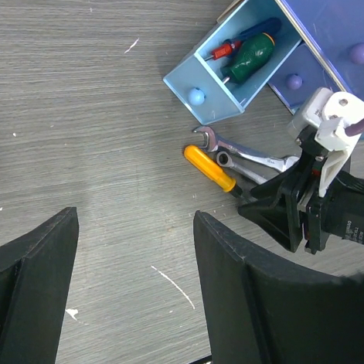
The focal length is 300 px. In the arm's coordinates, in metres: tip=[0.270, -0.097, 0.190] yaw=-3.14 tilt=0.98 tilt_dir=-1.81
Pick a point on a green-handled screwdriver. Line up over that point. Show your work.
Green-handled screwdriver: at (248, 57)
Spot straight below the gripper: (78, 205)
Gap right in the picture ≈ 0.177 m
Gap up in the picture ≈ 0.167 m
Picture right, in the arm's axes = (cos(yaw), sin(yaw)) = (cos(-3.14), sin(-3.14)) = (-1.000, -0.002)
Picture up, in the arm's axes = (-sin(yaw), cos(yaw)) = (0.002, -1.000)
Move = gap right × picture right + gap up × picture up = 0.177 × (-1.000, -0.002) + 0.167 × (0.002, -1.000) = (-0.177, -0.167) m
Target = tip + move = (0.270, -0.097) + (-0.177, -0.167) = (0.093, -0.264) m
Distance to move = √((-0.177)² + (-0.167)²) = 0.243 m
Lined up before the move (within 0.02 m)? 0.243 ≥ 0.02, so no
